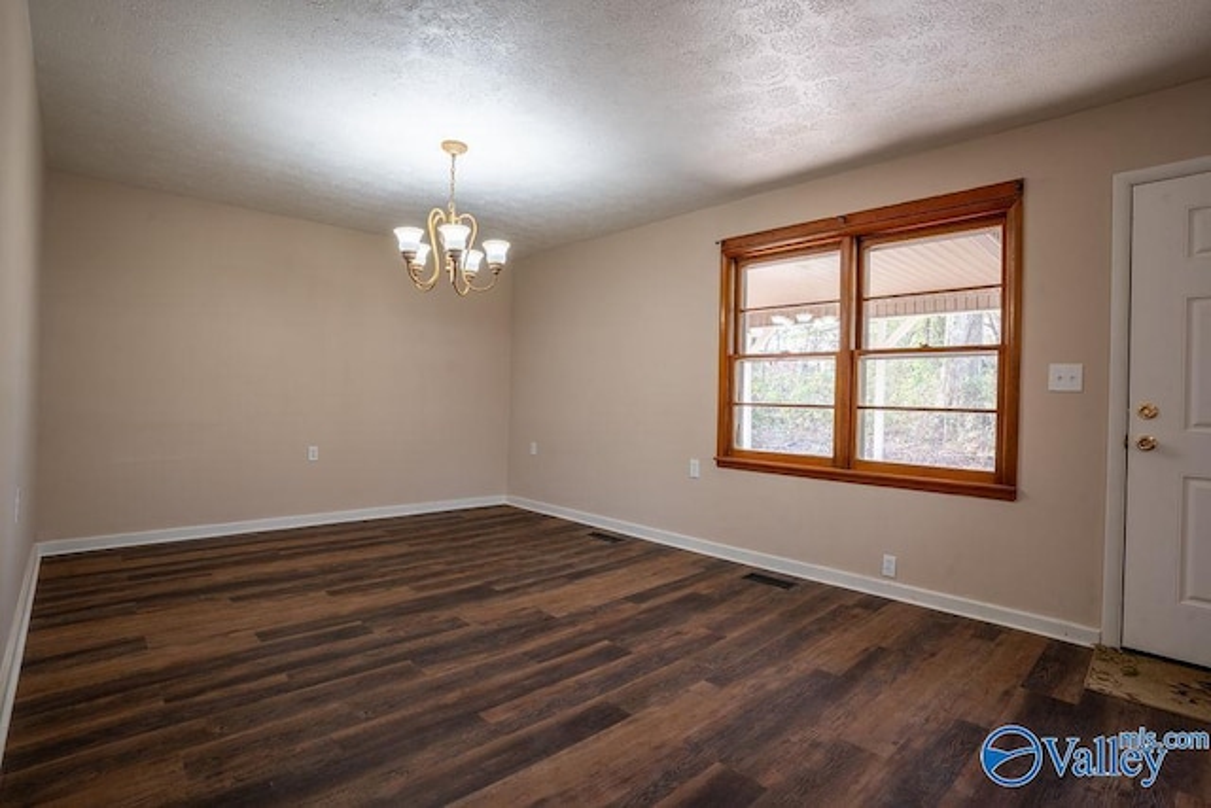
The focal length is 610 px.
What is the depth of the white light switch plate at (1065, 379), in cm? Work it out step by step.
Edges: (1047, 378), (1083, 378)
True size ≈ 17.3 cm
Size in the image = 1083 - 1047 = 36 px
Depth = focal length · true size / size in the image = 610 · 17.3 / 36 = 293.1 cm
